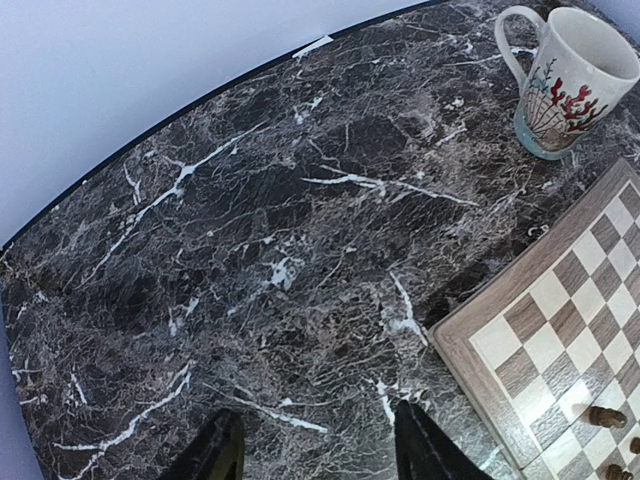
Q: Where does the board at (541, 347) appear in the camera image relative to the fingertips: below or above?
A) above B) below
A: A)
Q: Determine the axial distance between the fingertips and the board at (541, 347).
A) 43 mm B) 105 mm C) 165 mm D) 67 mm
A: B)
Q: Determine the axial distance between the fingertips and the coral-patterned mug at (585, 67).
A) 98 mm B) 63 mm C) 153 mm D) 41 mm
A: C)
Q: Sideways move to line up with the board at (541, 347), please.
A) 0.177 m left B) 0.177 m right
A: B)
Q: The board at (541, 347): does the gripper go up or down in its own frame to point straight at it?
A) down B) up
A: A)
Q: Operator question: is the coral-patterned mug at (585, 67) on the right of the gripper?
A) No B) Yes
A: B)
